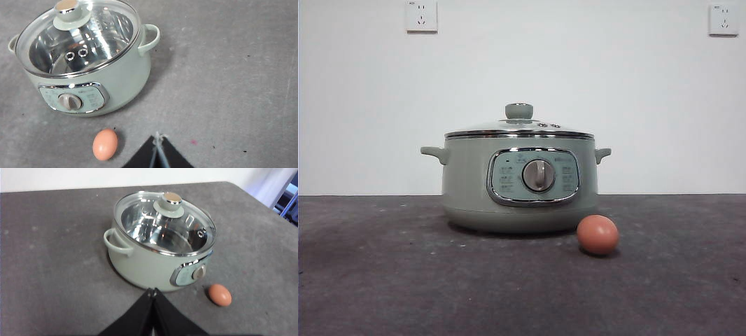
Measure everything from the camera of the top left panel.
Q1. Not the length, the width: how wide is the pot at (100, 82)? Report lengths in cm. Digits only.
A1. 22.5

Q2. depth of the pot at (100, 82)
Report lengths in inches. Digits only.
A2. 16.0

